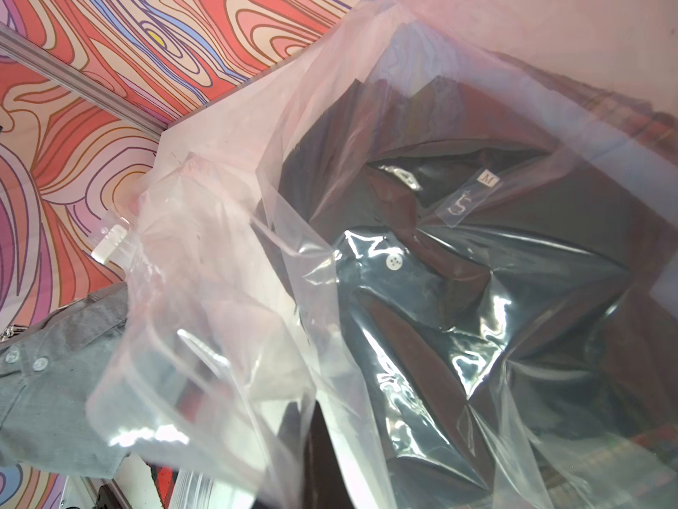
Let me know the depth of point 32,216. -> About 541 millimeters
Less than 300 millimeters between the lens and point 588,186? -> Yep
Any idea how far point 32,216 is from point 225,29? -> About 554 millimeters
is point 437,152 further away than 100 millimeters from cam -> Yep
am i right that point 458,321 is further from camera than point 225,29 -> Nope
Okay, point 520,296 versus point 105,129: which one's closer to the camera? -> Point 520,296
